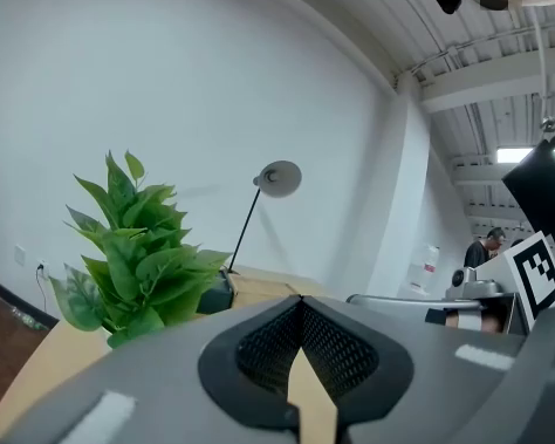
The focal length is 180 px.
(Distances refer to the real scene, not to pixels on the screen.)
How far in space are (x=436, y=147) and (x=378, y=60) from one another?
1391 mm

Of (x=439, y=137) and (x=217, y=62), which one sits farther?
(x=439, y=137)

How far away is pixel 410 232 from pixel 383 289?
546mm

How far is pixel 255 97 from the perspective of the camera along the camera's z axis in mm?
868

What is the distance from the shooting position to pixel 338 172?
1.16 metres

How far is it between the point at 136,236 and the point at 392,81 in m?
2.19

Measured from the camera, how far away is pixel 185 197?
31.87 inches

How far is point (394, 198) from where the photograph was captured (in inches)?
43.60

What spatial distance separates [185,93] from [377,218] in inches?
56.31

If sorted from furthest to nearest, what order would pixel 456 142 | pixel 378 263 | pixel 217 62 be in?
pixel 456 142 → pixel 378 263 → pixel 217 62

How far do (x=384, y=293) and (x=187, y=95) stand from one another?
1819 mm

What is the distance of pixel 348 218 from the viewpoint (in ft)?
4.08

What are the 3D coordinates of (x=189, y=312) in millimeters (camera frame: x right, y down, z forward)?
(-118, 119, 212)

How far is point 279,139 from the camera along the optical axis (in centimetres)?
95.9

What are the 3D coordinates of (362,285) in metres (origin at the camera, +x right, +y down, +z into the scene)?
(0.588, 0.454, 1.122)

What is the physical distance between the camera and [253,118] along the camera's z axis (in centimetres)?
88.4

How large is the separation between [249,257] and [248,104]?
33.17 inches

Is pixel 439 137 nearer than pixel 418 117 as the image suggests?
No

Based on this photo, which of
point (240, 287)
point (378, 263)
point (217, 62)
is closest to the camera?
point (240, 287)

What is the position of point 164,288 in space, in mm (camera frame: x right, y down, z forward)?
(-142, 83, 198)

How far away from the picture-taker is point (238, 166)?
35.14 inches

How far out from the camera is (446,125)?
1.51 meters

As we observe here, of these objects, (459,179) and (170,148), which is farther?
(459,179)
